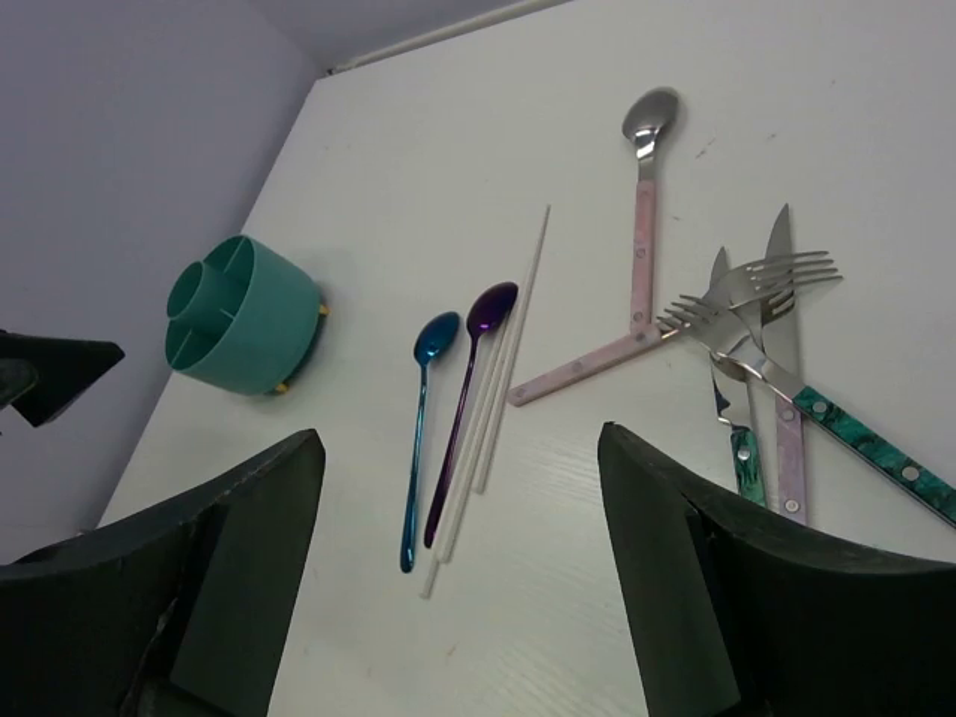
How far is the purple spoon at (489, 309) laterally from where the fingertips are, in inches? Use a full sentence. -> With respect to the gripper tips, the lateral displacement of the purple spoon at (489, 309) is 0.5 in right.
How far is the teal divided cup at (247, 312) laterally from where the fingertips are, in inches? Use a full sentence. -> With respect to the gripper tips, the lateral displacement of the teal divided cup at (247, 312) is 7.8 in left.
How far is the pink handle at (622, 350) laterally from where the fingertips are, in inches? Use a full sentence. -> With respect to the gripper tips, the lateral displacement of the pink handle at (622, 350) is 3.7 in right.
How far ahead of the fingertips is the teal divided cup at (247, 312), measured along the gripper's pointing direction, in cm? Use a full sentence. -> The teal divided cup at (247, 312) lies ahead of the gripper tips, along the gripper axis, by 28.6 cm.
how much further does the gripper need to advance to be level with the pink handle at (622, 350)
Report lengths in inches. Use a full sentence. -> The forward offset of the pink handle at (622, 350) from the gripper's fingertips along the approach axis is 6.4 in.
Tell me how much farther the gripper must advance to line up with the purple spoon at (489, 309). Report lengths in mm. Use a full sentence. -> The forward distance from the fingertips along the tool axis to the purple spoon at (489, 309) is 237 mm.
